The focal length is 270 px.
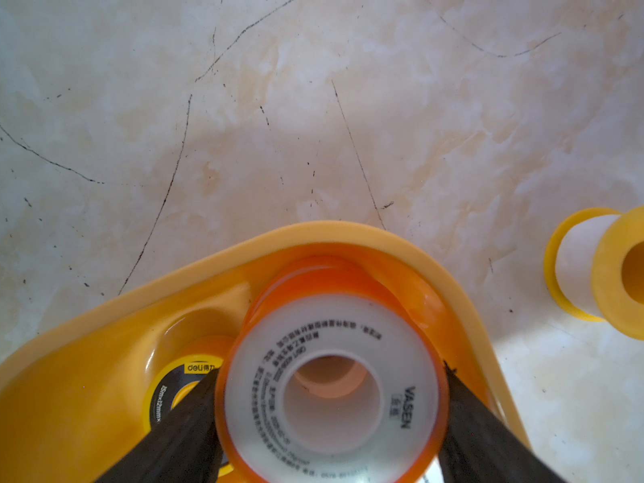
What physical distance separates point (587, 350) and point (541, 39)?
0.15 metres

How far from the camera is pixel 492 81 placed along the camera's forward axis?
13.0cm

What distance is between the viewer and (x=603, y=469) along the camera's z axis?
14.2 centimetres

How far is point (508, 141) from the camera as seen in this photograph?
13.2 centimetres

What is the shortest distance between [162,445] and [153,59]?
153mm

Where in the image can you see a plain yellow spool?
(643,272)

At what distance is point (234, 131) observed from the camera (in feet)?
0.44

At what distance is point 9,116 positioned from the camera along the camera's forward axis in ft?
0.44

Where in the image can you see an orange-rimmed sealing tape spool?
(408, 367)

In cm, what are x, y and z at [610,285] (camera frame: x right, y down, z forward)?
(12.8, 1.8, 11.8)

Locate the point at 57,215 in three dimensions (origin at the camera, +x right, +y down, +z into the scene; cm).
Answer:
(-13.3, -1.2, 13.7)

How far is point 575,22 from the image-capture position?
129mm

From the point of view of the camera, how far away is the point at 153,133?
134 mm

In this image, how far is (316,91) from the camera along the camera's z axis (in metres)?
0.13

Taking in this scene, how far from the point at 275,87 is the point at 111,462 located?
166 mm

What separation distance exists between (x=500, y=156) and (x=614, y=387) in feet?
0.42
